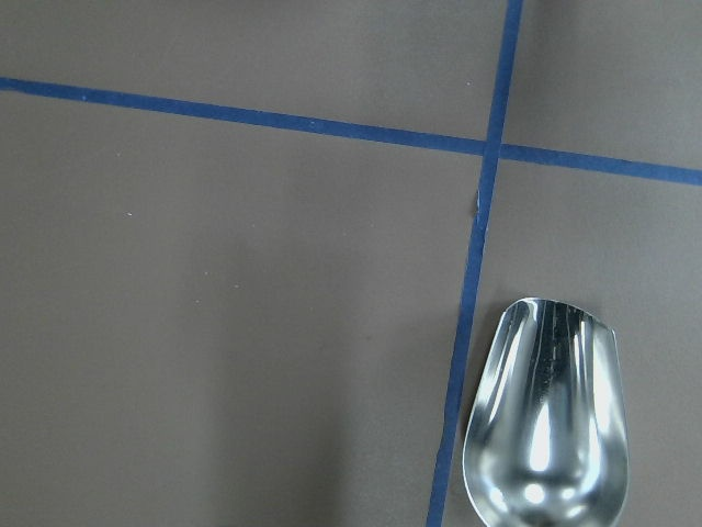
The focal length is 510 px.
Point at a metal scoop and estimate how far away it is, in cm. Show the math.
Location: (548, 428)
Edge pixels: (471, 412), (624, 412)
Size in pixels = 624 - 471 = 153 px
Physical size ≈ 9.4 cm
Distance = focal length × physical size / size in pixels = 510 × 9.4 / 153 = 31.3 cm
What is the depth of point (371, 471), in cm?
34.5
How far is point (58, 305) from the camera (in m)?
0.357
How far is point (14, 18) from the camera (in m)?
0.362
